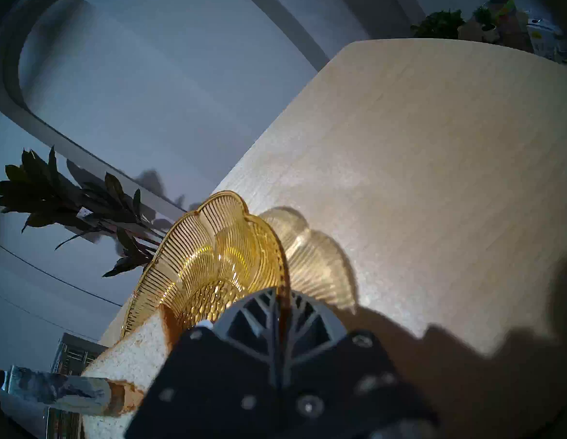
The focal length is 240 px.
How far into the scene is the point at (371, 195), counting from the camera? approximately 0.13 m
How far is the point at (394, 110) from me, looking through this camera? approximately 0.15 m
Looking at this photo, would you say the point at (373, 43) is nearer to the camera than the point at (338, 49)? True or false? true
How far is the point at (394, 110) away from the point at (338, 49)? approximately 1.61 m
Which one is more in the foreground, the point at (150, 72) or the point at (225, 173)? the point at (150, 72)
